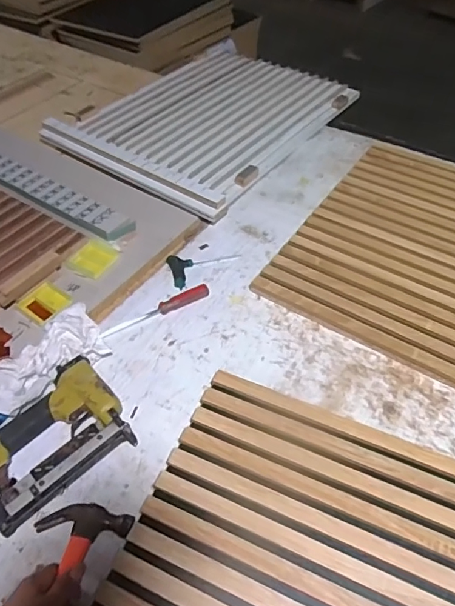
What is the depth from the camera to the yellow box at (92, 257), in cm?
79.3
